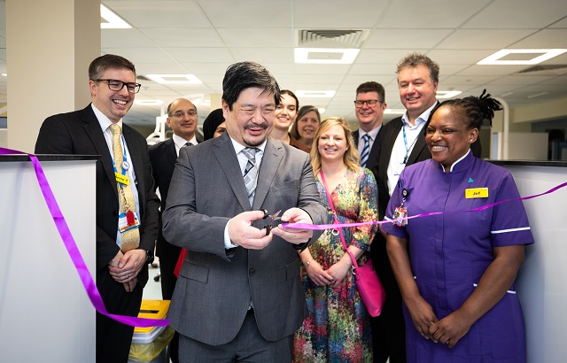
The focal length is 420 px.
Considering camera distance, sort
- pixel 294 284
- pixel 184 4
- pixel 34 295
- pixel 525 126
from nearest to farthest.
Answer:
pixel 34 295 → pixel 294 284 → pixel 184 4 → pixel 525 126

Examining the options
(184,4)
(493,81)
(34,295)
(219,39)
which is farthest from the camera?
(493,81)

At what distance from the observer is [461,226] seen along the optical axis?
5.80ft

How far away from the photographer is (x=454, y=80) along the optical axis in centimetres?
845

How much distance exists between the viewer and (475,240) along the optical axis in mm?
1762

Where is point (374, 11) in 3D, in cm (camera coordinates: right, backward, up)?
(98, -453, 183)

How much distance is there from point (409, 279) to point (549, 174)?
73 centimetres

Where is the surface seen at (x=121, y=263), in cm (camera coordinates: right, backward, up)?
(-70, -183, -36)

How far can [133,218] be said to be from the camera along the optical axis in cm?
196

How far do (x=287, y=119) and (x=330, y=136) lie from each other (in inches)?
27.4

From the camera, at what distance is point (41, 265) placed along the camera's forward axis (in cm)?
133

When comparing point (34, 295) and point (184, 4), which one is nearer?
point (34, 295)

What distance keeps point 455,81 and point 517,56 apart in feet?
6.55

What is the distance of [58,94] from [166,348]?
2142 mm

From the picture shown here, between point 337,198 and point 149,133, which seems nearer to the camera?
point 337,198

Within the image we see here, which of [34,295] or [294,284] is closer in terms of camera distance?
[34,295]

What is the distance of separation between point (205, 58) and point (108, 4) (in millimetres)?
2417

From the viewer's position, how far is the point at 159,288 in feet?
16.5

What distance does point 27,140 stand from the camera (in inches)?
131

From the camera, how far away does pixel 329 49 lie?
20.3 ft

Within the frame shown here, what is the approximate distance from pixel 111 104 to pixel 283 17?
3.27 m

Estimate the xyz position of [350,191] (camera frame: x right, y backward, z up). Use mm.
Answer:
(383, -2408, -58)

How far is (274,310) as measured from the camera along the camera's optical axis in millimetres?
1574
